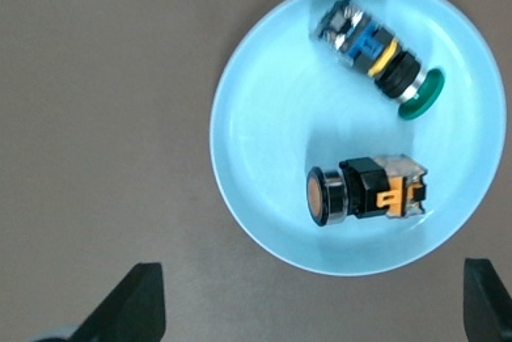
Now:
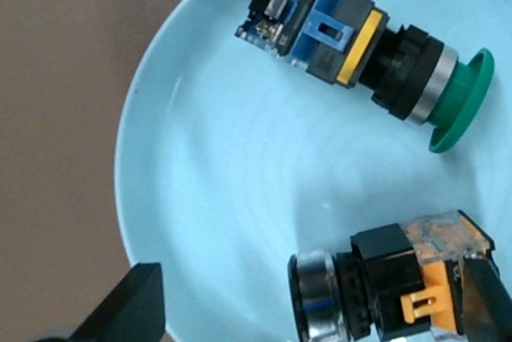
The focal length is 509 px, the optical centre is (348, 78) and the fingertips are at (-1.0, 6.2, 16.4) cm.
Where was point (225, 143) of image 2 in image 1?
[274, 95]
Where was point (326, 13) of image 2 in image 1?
[369, 36]
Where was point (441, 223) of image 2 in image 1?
[393, 159]
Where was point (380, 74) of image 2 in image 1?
[388, 74]
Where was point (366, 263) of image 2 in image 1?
[360, 174]
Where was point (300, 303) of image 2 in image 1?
[325, 190]
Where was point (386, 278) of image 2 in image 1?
[372, 183]
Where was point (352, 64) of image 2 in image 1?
[379, 68]
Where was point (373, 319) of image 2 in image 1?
[357, 205]
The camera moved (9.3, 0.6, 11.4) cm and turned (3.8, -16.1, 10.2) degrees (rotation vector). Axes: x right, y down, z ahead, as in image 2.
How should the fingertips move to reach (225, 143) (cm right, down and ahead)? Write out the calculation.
In image 1: (274, 95)
Lens distortion: small
Corrected for the turn = (274, 95) rotated by (-3.8, 16.1, -10.2) degrees = (425, 129)
Disparity in x = 425 - 225 = 200 px
Pixels from centre = 425 - 348 = 77 px
Depth = (focal length × move right - pixels from centre × move ahead) / disparity = (509 × 9.3 - 77 × 11.4) / 200 = (4733.7 - 877.8) / 200 = 3855.9 / 200 = 19.3 cm
Right of the camera = (x - centre x) × depth / focal length = (225 - 348) × 19.3 / 509 = -4.7 cm
Down from the camera = (y - centre y) × depth / focal length = (143 - 78) × 19.3 / 509 = 2.5 cm
From the fingertips = (right, down, depth) - fingertips = (-4.7, 2.5, 19.3) - (-1.0, 6.2, 16.4) = (-3.7, -3.7, 2.9) cm
Between the fingers? no
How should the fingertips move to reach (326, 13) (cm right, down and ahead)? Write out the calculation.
In image 1: (369, 36)
Lens distortion: small
Corrected for the turn = (369, 36) rotated by (-3.8, 16.1, -10.2) degrees = (512, 52)
Disparity in x = 512 - 326 = 186 px
Pixels from centre = 512 - 348 = 164 px
Depth = (focal length × move right - pixels from centre × move ahead) / disparity = (509 × 9.3 - 164 × 11.4) / 186 = (4733.7 - 1869.6) / 186 = 2864.1 / 186 = 15.4 cm
Right of the camera = (x - centre x) × depth / focal length = (326 - 348) × 15.4 / 509 = -0.7 cm
Down from the camera = (y - centre y) × depth / focal length = (13 - 78) × 15.4 / 509 = -2.0 cm
From the fingertips = (right, down, depth) - fingertips = (-0.7, -2.0, 15.4) - (-1.0, 6.2, 16.4) = (0.3, -8.2, -1.0) cm
Between the fingers? no
